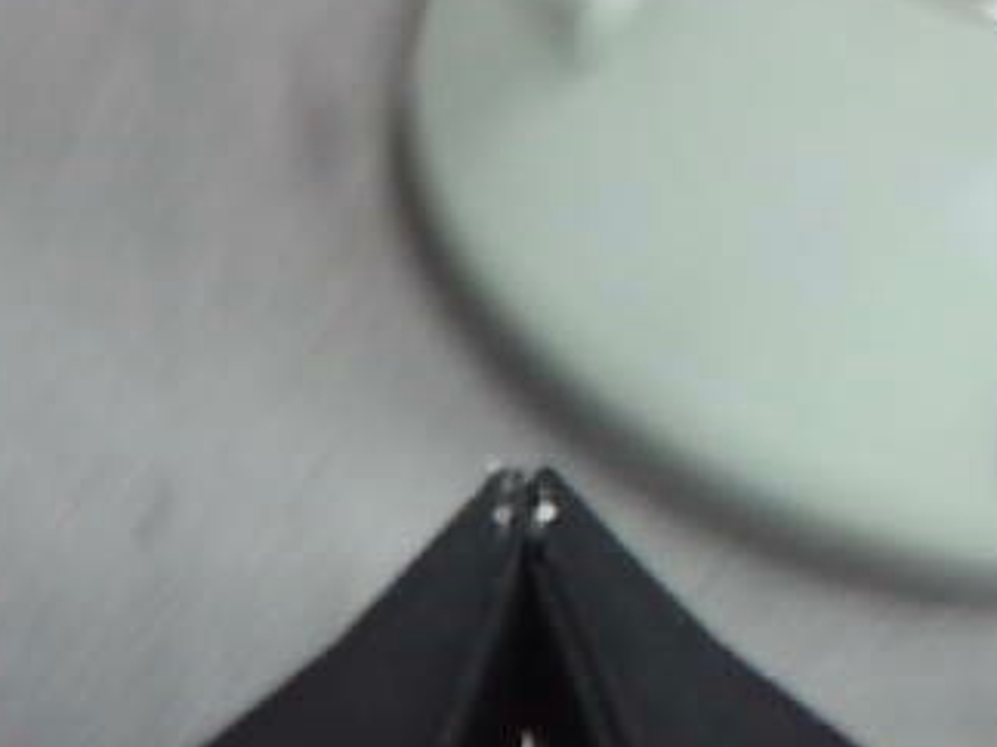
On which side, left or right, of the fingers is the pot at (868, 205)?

Right

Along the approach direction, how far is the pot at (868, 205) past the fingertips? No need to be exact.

~11cm

